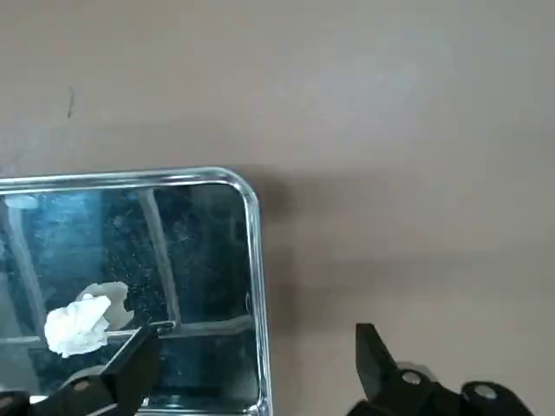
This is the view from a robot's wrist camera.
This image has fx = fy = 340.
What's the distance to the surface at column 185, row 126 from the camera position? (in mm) 221mm
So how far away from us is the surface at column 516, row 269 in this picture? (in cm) 21.7cm
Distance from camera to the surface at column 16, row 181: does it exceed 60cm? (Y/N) N
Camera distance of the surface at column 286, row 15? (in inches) 8.0in
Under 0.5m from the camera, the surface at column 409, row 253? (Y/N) Y
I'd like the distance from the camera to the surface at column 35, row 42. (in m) 0.220m
